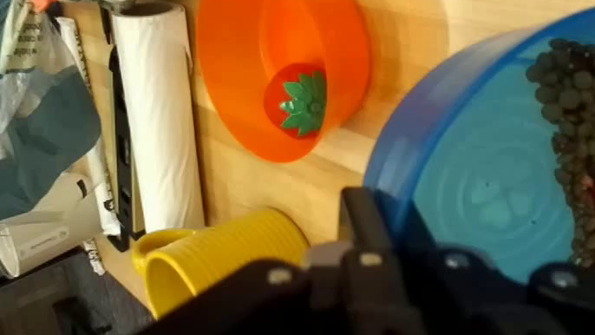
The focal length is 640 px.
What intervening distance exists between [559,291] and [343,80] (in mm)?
230

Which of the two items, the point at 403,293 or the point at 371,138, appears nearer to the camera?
the point at 403,293

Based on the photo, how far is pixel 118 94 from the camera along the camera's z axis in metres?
0.592

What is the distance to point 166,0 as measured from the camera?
50.3 centimetres

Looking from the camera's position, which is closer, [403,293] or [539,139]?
[403,293]

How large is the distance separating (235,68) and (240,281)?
1.022 feet

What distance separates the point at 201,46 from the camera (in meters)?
0.405

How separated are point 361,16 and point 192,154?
225mm

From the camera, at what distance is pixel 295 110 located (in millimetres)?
364

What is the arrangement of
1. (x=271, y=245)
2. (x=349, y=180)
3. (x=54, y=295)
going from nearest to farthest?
(x=349, y=180)
(x=271, y=245)
(x=54, y=295)

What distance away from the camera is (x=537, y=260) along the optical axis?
21.4 centimetres

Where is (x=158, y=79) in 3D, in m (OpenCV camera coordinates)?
(-0.106, -0.067, 0.480)

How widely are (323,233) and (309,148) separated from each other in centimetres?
10.2

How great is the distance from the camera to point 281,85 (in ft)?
1.232

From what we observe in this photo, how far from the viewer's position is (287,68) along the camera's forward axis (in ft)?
1.251

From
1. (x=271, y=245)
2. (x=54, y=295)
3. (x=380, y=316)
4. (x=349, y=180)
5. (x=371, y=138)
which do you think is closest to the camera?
(x=380, y=316)

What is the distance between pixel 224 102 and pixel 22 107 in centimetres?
16.1

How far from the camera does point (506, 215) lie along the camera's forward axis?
0.212 metres

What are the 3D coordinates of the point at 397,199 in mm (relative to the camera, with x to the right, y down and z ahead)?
(24, 8, 152)

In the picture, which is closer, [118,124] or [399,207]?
[399,207]

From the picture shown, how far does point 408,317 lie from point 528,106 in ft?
0.403

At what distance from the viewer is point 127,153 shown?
2.028 feet

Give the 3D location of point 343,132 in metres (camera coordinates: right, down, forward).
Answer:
(0.029, -0.022, 0.404)
